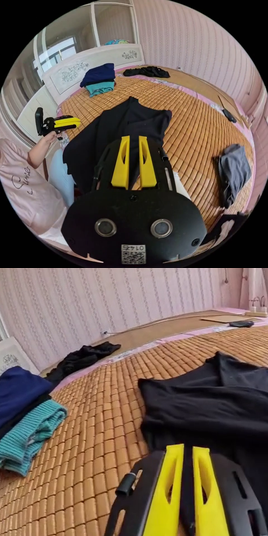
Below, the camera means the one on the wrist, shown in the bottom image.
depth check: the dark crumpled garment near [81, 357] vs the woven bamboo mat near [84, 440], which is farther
The dark crumpled garment.
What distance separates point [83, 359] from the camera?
98.6 cm.
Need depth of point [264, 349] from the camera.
49.2 cm.
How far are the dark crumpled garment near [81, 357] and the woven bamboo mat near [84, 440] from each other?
76.2 cm.
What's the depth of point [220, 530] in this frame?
4.6 cm.
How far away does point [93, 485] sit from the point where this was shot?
26.8 cm.
